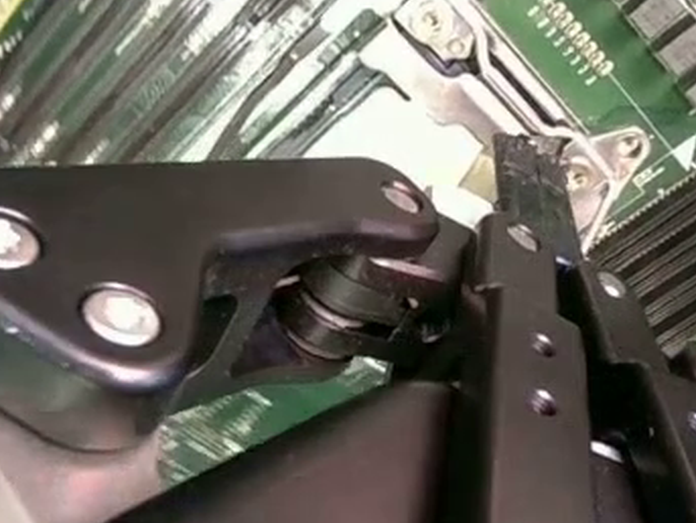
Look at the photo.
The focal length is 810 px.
- Is the camera more than 3 inches away from the spot at <274, 262>? (yes/no)
- yes
- How far is the spot at <544, 108> from where the picture was taken? No need to be exact.
- ~7 inches
- Is it the spot at <179, 59> or the spot at <90, 436> that's farther from the camera?
- the spot at <179, 59>
- The spot at <512, 51> vs the spot at <362, 440>: how much deeper into the scene is the first? No need to be exact.
- ~3 inches
